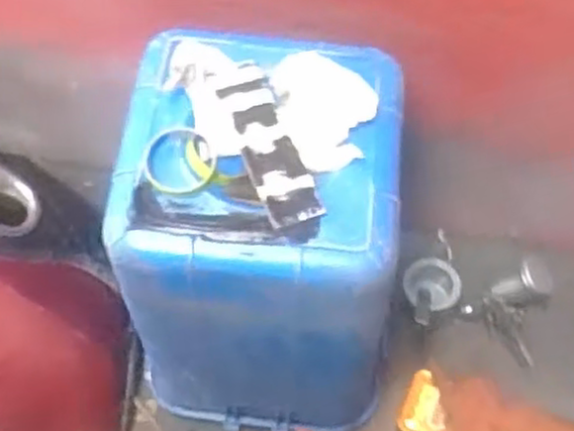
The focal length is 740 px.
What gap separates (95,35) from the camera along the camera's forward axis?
1180 mm

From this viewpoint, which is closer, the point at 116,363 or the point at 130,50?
the point at 130,50

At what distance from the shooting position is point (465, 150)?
1.278 metres

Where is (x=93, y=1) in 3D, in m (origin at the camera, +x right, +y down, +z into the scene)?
(-0.293, -0.323, 1.124)

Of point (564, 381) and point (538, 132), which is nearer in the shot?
point (538, 132)

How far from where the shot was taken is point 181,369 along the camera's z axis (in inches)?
46.66

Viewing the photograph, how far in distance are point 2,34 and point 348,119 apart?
0.647 metres

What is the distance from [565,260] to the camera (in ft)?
4.721

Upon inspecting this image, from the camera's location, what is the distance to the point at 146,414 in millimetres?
1319

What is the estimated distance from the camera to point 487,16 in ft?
3.492

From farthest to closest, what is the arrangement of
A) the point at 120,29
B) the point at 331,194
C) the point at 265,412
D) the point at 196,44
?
the point at 265,412 > the point at 120,29 > the point at 196,44 > the point at 331,194

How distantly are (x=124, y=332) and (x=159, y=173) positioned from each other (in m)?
0.585

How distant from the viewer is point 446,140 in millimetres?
1261

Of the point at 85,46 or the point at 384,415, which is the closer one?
the point at 85,46

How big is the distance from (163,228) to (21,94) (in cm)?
64.2

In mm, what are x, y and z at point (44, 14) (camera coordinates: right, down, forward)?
(-379, -314, 1161)

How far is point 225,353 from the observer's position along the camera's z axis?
107.8 centimetres

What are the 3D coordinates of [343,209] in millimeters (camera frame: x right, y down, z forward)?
(65, -7, 838)

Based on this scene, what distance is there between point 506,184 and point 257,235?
2.220 ft

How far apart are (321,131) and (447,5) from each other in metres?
0.311

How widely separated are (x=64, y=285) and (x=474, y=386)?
2.224 ft

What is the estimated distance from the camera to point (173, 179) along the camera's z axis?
0.839 metres

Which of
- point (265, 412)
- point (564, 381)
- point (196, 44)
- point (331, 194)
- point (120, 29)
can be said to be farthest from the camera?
point (564, 381)
